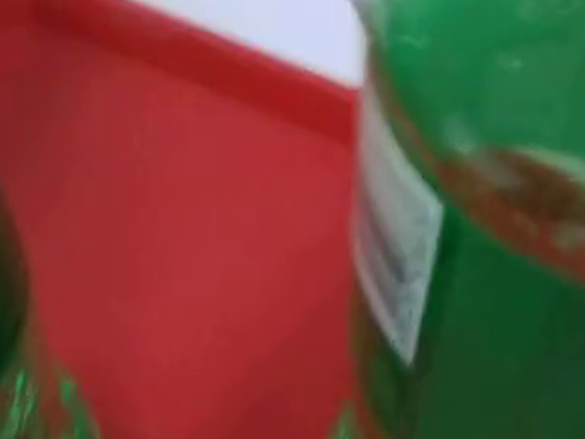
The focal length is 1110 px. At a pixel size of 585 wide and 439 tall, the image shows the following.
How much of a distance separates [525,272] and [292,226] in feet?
0.560

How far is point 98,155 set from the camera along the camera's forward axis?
0.308m

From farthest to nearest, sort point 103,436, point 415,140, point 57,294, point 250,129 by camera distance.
point 250,129 > point 57,294 > point 103,436 > point 415,140

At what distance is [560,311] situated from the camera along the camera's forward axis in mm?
132

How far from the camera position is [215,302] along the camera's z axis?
0.284m

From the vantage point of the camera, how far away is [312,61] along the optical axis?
33.0 centimetres

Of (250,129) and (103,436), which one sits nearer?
(103,436)

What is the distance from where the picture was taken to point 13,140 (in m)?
0.310

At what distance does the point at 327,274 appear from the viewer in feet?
0.955

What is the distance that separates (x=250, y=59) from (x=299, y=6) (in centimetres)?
4.1

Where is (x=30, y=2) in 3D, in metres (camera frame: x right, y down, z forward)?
(-0.077, -0.064, 0.328)

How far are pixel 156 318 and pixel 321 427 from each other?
5.0 cm

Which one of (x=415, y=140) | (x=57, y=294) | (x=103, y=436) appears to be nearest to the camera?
(x=415, y=140)

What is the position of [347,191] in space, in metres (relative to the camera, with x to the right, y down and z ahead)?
(0.015, -0.007, 0.306)

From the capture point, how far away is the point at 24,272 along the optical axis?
17.3 cm

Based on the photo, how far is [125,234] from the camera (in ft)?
0.965

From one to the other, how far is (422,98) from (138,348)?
0.520 ft

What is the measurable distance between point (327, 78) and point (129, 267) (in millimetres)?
77

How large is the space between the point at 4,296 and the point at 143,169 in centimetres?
14.9

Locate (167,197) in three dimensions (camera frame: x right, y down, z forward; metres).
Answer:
(-0.034, -0.006, 0.301)

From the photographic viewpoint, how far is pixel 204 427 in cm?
26.5

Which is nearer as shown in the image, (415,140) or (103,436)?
(415,140)
